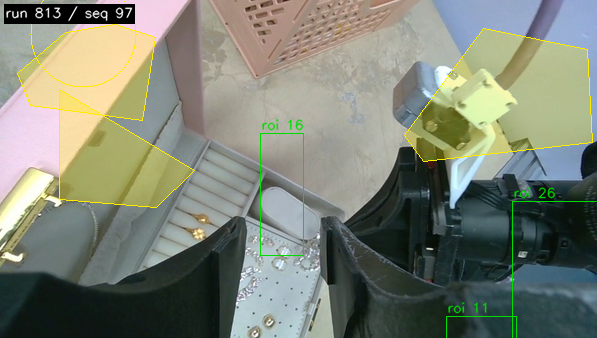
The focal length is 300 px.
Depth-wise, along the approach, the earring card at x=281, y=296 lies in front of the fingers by twenty-eight millimetres.
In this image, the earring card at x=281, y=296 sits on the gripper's left.
